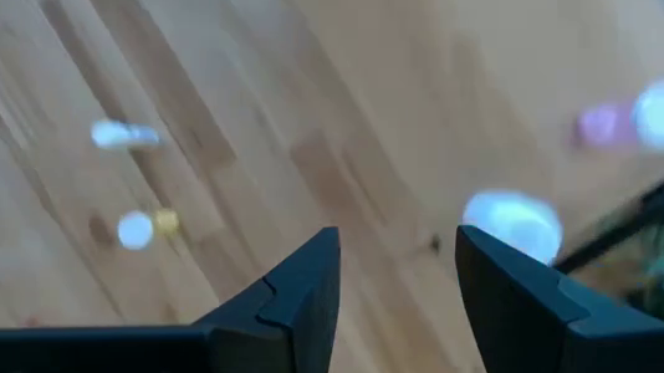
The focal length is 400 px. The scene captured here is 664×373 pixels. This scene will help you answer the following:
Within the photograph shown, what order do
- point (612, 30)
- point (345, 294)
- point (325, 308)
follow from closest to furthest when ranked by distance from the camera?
point (325, 308), point (612, 30), point (345, 294)

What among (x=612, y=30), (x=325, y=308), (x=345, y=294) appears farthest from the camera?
(x=345, y=294)

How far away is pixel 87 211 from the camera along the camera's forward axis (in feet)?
1.348

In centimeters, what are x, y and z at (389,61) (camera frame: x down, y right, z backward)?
(-7.6, 3.5, -24.0)

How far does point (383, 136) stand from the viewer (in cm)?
24.2

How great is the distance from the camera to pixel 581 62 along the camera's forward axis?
230 mm

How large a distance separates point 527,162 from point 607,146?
48 mm

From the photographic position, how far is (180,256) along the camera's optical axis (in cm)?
40.8

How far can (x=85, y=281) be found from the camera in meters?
0.414

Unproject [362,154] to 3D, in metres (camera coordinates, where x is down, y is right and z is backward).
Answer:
(-0.031, 0.031, -0.392)

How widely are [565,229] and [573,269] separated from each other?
0.124ft

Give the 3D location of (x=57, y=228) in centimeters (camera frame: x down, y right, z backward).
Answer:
(4.0, -26.4, -41.3)

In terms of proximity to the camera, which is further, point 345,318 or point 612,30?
point 345,318

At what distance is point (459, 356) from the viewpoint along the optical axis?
396 millimetres

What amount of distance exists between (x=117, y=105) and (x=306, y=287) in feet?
1.317

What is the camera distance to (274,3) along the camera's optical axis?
0.390 m

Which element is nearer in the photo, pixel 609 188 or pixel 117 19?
pixel 609 188

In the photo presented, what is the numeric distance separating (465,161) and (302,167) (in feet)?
0.628

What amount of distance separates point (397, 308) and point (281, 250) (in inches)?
5.02

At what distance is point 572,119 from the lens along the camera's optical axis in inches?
9.14

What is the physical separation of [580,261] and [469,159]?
82 millimetres

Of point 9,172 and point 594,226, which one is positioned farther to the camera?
point 9,172

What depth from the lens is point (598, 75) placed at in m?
0.230
